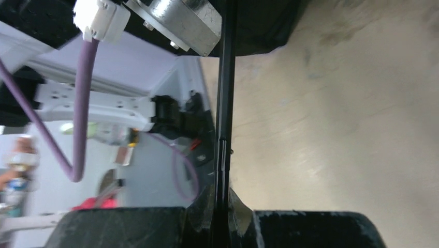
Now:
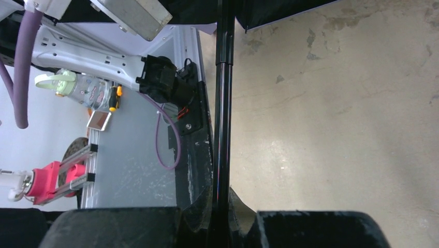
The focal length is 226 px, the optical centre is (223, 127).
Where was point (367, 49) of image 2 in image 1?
[367, 62]
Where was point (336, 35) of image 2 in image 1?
[332, 51]
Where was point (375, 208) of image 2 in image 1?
[401, 237]
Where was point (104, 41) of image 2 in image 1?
[116, 83]
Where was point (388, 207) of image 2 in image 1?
[415, 236]
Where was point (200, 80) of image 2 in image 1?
[206, 109]
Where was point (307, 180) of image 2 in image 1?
[324, 207]
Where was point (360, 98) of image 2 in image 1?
[366, 116]
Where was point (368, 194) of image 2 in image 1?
[390, 220]
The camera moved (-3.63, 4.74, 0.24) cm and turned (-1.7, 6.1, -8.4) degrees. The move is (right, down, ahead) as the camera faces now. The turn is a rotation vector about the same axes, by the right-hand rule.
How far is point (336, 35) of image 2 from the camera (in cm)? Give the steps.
In image 1: (332, 51)
Lens distortion: small
Corrected for the turn = (332, 51) rotated by (1.7, -6.1, 8.4) degrees = (314, 62)
Disparity in y = 62 - 35 = 27 px
Pixels from centre = 62 - 127 = -65 px
Depth = (focal length × move down - pixels from centre × move ahead) / disparity = (226 × 4.74 - (-65) × 0.24) / 27 = (1071.24 - (-15.6)) / 27 = 1086.84 / 27 = 40.3 cm
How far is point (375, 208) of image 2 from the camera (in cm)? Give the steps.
In image 1: (401, 237)
Lens distortion: small
Corrected for the turn = (401, 237) rotated by (1.7, -6.1, 8.4) degrees = (347, 243)
Disparity in y = 243 - 208 = 35 px
Pixels from centre = 243 - 127 = 116 px
Depth = (focal length × move down - pixels from centre × move ahead) / disparity = (226 × 4.74 - 116 × 0.24) / 35 = (1071.24 - 27.84) / 35 = 1043.4 / 35 = 29.8 cm
